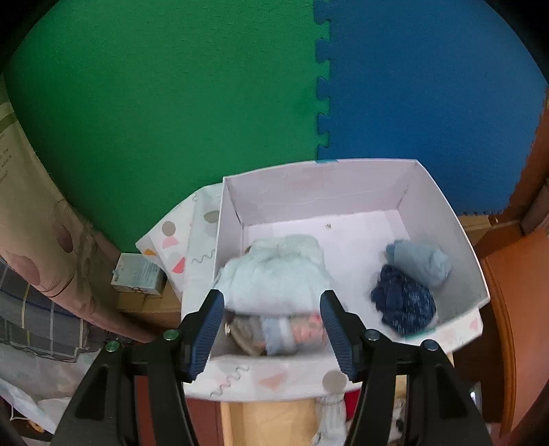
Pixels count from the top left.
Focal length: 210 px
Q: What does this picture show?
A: A black robot gripper is positioned near a white bin holding bundled fabric items, with green and blue panels behind it.
Q: How far back from the lens is the white box seen at 443,202?
A: 22.2 centimetres
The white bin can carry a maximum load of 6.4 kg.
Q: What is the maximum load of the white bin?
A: 6.4 kg
Q: Kindly provide the distance between the white box seen at 443,202 and the point seen at 281,335.
A: 27.3 centimetres
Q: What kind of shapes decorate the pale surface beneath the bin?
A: triangles, dots and squiggles
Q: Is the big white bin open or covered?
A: open
